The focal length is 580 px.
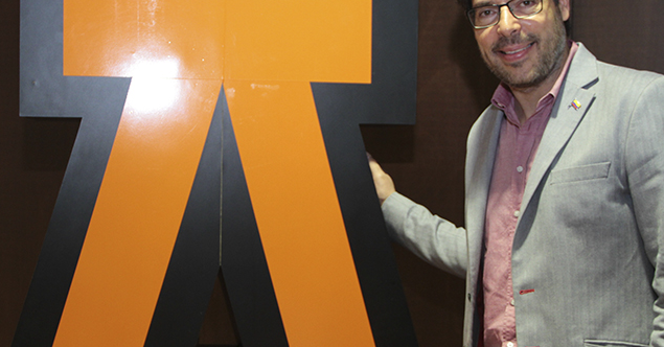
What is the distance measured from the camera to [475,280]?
1.30 meters

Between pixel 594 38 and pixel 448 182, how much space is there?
0.79 meters

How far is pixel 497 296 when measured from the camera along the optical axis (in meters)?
1.26

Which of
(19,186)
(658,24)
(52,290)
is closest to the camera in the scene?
(52,290)

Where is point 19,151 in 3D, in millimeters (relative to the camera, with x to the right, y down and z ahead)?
(-1398, -101, 2615)

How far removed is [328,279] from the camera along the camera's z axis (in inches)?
60.2

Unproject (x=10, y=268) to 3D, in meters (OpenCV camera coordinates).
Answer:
(-1.44, 0.43, 2.64)

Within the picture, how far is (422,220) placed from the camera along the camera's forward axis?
1.59 meters

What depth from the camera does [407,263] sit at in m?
2.50

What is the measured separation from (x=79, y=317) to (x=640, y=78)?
140cm

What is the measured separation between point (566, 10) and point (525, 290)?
63 cm

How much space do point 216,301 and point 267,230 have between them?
1.18 m

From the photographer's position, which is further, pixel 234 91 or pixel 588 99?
pixel 234 91

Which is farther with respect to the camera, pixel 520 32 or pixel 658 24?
pixel 658 24

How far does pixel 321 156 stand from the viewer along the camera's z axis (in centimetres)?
154

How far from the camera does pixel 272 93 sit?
60.2 inches

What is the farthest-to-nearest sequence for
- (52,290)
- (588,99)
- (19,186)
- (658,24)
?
(19,186) → (658,24) → (52,290) → (588,99)

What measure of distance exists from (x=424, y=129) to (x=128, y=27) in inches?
50.9

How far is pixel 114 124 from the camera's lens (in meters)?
1.52

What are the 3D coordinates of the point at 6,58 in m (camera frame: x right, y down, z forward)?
(-1.45, -0.51, 2.60)

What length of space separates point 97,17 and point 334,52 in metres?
0.62

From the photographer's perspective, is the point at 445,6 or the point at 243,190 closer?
the point at 243,190

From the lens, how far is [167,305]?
1.51m
